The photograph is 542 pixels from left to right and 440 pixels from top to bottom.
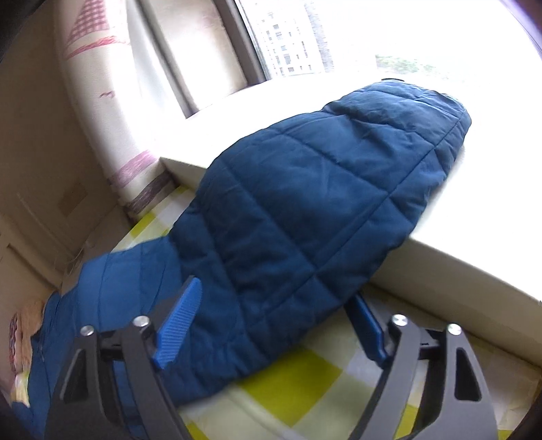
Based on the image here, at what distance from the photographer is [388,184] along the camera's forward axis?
95mm

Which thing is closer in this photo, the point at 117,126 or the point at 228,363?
the point at 228,363

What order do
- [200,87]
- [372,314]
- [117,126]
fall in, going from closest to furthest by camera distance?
1. [372,314]
2. [117,126]
3. [200,87]

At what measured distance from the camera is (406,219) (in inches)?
3.57

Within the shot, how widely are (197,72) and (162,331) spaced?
1.886ft

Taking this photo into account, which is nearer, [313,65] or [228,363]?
[228,363]

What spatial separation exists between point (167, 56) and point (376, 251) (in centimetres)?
54.3

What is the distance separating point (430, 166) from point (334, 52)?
1.760 ft

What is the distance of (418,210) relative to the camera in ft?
0.300

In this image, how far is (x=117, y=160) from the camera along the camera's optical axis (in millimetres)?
253

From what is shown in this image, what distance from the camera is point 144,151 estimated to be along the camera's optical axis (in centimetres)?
26.6

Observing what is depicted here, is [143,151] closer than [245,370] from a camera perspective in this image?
No

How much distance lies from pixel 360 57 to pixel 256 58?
11.92 inches

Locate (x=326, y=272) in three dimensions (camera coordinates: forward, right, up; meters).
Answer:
(0.088, 0.024, -0.023)

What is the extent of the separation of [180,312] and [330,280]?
0.067m

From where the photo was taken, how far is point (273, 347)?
100 millimetres

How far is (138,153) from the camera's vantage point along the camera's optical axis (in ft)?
0.856

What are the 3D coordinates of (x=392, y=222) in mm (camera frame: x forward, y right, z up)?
(89, 58, -1)

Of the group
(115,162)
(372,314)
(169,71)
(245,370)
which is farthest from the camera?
(169,71)

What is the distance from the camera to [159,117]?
333mm

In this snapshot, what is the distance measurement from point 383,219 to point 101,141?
0.362 m

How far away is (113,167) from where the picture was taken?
0.848 feet

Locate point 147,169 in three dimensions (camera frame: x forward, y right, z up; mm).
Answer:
(283, -193, 80)
